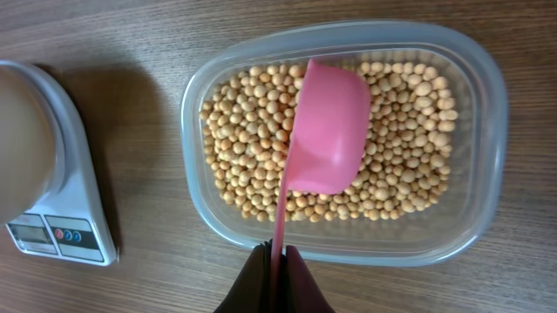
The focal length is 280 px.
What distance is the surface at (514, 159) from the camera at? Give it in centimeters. 18.0
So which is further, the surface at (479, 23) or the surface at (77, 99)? surface at (77, 99)
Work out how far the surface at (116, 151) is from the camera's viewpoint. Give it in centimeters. 28.0
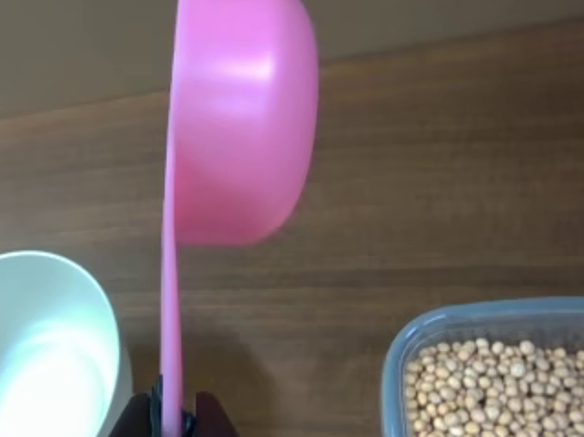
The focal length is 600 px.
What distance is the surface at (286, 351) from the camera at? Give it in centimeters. 41.2
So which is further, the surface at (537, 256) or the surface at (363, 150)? surface at (363, 150)
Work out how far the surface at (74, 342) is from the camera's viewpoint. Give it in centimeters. 38.5
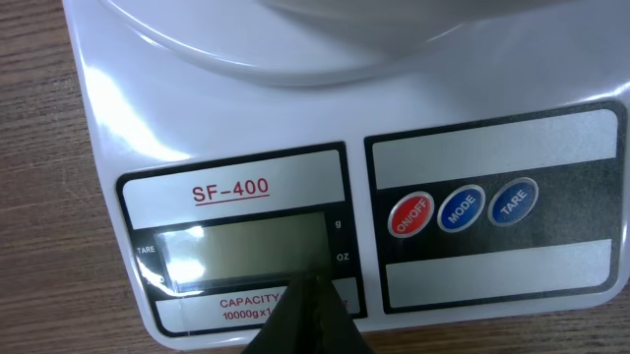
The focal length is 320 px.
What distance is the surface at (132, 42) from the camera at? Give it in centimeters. 8.6
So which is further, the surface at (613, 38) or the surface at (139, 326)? surface at (139, 326)
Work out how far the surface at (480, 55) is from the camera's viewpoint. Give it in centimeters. 8.2
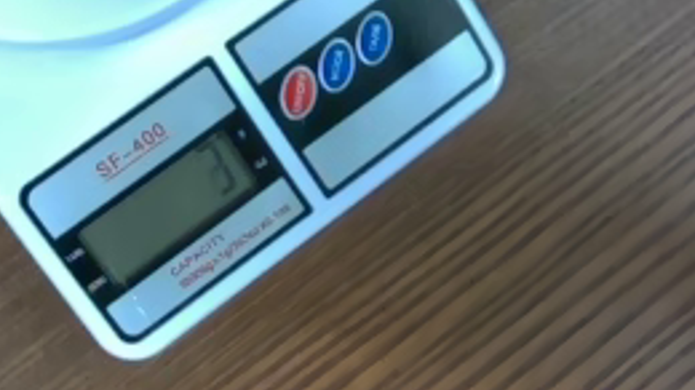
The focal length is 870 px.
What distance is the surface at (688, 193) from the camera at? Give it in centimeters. 31.3
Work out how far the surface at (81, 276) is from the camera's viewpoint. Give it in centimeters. 23.7
